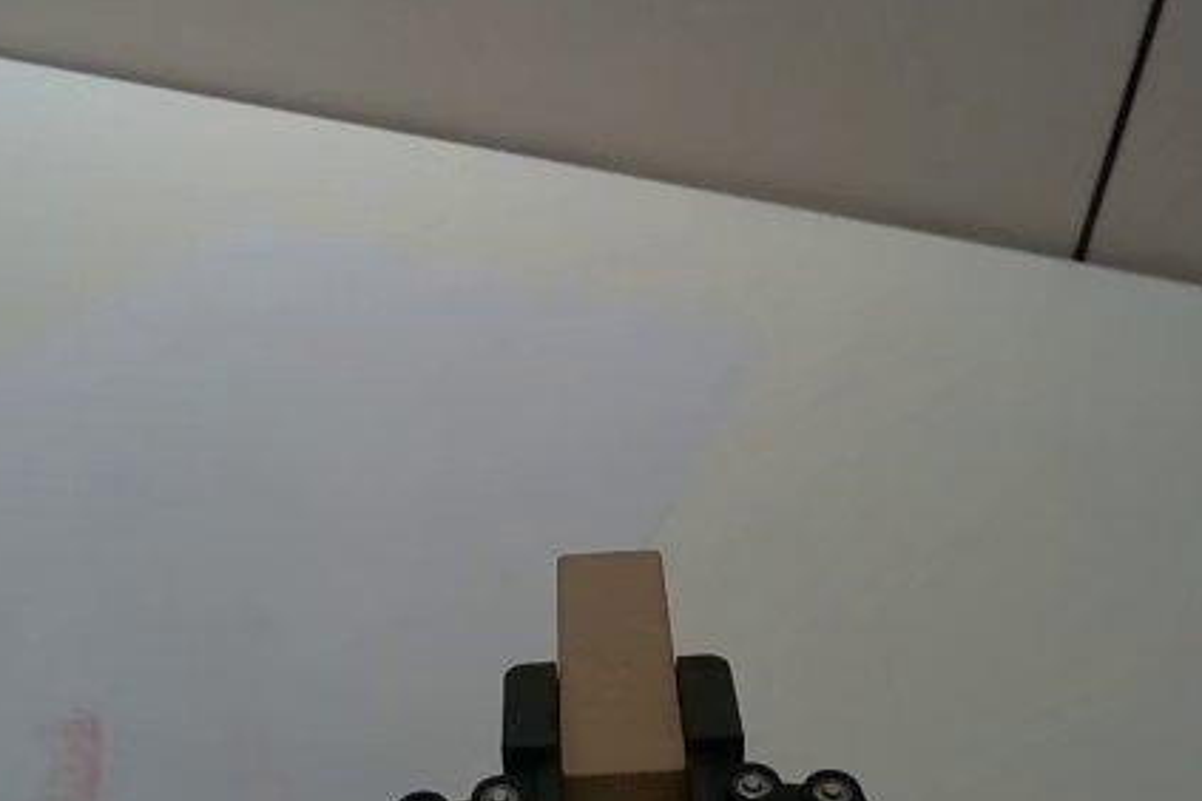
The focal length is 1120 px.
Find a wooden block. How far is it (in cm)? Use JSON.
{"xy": [620, 697], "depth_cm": 16.6}
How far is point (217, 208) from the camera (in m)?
0.44
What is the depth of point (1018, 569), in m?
0.29
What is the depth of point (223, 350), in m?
0.36
